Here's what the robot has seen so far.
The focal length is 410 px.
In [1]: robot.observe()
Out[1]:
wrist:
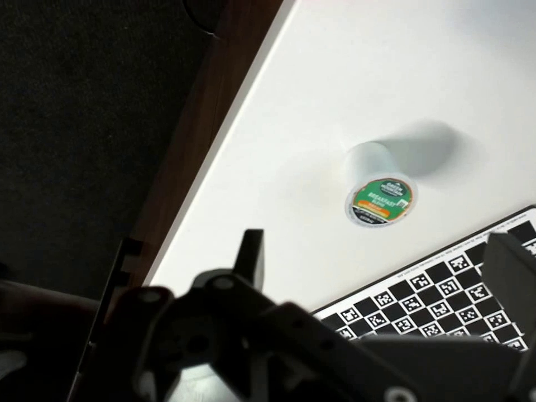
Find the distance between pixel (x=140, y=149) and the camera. 133.7 cm
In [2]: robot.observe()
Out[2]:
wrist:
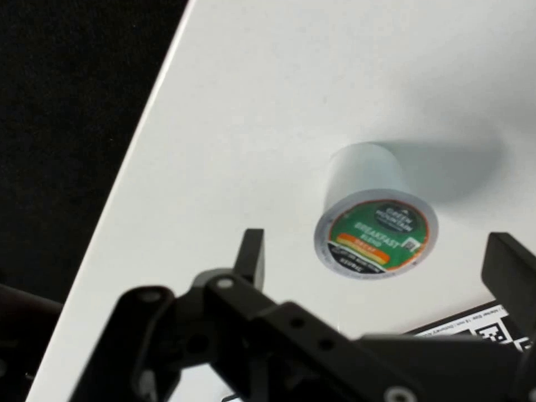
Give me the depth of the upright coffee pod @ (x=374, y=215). 15.3 cm
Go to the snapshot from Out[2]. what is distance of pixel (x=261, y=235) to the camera 14.9 cm
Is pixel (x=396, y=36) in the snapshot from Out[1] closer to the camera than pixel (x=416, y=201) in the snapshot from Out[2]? no
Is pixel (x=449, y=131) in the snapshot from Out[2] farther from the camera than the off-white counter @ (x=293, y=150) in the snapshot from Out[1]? no
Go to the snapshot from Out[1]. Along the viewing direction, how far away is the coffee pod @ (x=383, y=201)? 26.5 cm
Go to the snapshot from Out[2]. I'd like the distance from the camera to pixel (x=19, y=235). 151.8 cm
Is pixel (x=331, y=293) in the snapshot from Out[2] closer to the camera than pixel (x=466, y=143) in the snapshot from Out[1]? yes
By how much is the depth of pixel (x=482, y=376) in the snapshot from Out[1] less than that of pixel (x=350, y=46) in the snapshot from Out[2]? 8.0 cm
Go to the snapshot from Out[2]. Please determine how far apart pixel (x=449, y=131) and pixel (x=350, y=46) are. 6.2 cm
